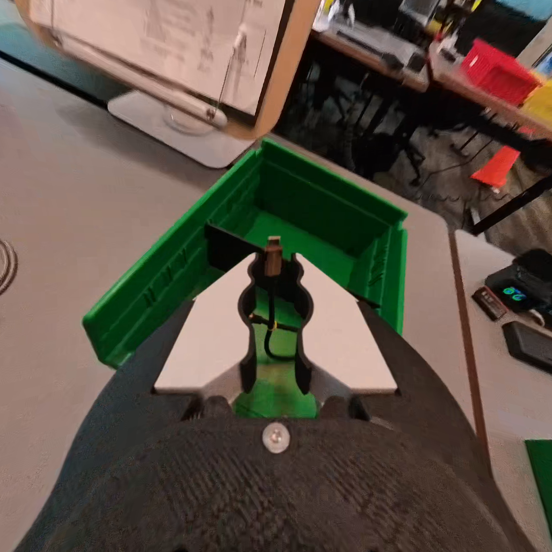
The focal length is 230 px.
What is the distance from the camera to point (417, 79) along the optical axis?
3.732 feet

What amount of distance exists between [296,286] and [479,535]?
0.23 meters

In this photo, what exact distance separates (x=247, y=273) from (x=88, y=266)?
24.2cm

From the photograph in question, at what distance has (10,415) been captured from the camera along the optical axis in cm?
18.3

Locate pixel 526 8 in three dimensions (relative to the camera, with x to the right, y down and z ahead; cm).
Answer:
(443.8, -473.3, 409.7)

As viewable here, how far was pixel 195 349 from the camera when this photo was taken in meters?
0.07

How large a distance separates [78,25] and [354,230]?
416mm

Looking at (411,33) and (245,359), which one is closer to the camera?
(245,359)

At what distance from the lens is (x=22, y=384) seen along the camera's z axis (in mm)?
193

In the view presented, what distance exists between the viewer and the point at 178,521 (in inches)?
1.54

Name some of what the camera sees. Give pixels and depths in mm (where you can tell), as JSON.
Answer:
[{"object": "green bin", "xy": [167, 274], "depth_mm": 204}, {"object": "thin black cable", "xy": [267, 350]}, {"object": "black divider", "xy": [227, 245], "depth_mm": 245}]

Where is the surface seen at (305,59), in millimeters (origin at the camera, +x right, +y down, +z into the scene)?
(164, -1197, 1278)

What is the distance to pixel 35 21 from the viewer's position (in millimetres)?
273

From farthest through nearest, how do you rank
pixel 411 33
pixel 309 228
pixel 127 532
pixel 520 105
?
pixel 411 33
pixel 520 105
pixel 309 228
pixel 127 532

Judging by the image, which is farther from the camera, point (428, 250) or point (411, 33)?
point (411, 33)

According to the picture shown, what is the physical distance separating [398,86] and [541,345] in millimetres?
1395

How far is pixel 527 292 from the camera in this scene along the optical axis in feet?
1.30

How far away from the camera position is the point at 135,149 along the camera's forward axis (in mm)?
365
